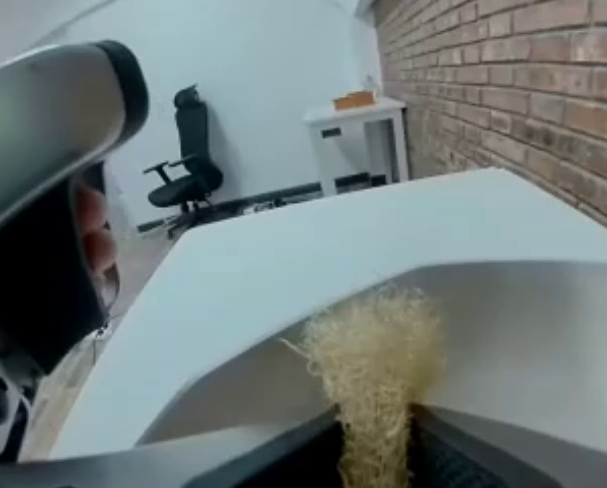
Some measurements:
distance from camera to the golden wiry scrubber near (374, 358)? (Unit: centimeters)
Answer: ~9.6 cm
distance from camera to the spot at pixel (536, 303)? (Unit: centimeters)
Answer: ~13.0 cm
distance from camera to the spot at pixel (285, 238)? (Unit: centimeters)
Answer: ~44.6 cm
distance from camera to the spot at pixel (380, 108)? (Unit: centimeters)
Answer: ~167.5 cm
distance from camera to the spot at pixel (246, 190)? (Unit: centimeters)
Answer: ~289.0 cm
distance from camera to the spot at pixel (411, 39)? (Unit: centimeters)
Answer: ~124.8 cm
